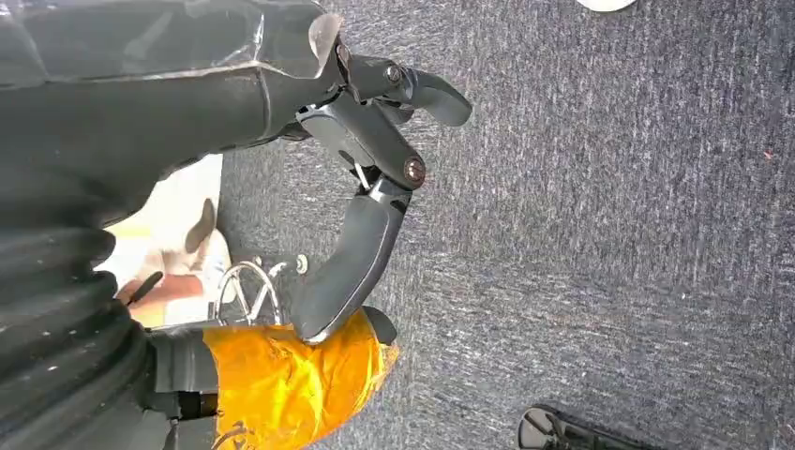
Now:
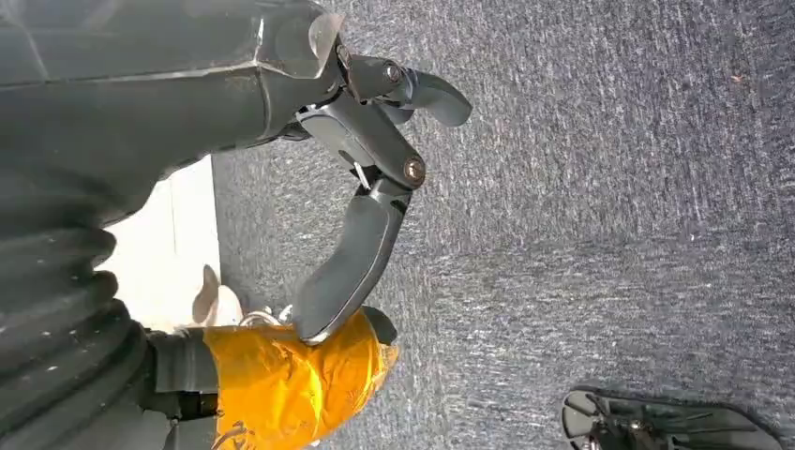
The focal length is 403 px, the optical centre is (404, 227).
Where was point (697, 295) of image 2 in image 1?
[673, 350]
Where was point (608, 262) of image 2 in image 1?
[598, 298]
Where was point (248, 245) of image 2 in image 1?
[250, 192]
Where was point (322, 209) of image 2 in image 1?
[332, 177]
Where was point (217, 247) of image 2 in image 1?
[219, 186]
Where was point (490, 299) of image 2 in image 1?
[477, 304]
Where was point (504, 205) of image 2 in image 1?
[512, 219]
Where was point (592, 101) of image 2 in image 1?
[622, 140]
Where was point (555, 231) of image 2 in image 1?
[555, 256]
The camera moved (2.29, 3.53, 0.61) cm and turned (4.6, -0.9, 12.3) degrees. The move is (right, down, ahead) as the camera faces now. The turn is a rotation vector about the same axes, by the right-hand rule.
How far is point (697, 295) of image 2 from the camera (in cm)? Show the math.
Same point in image 1: (673, 350)
Lens distortion: small
Corrected for the turn = (673, 350) rotated by (-4.6, 0.9, -12.3) degrees = (713, 324)
Parallax in y = 324 - 295 = 29 px
Pixels from centre = 324 - 227 = 97 px
Depth = (focal length × move down - pixels from centre × move ahead) / parallax = (403 × 3.53 - 97 × 0.61) / 29 = (1422.59 - 59.17) / 29 = 1363.42 / 29 = 47.0 cm
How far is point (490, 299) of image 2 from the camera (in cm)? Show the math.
Same point in image 1: (477, 304)
Lens distortion: small
Corrected for the turn = (477, 304) rotated by (-4.6, 0.9, -12.3) degrees = (503, 320)
Parallax in y = 320 - 299 = 21 px
Pixels from centre = 320 - 227 = 93 px
Depth = (focal length × move down - pixels from centre × move ahead) / parallax = (403 × 3.53 - 93 × 0.61) / 21 = (1422.59 - 56.73) / 21 = 1365.86 / 21 = 65.0 cm
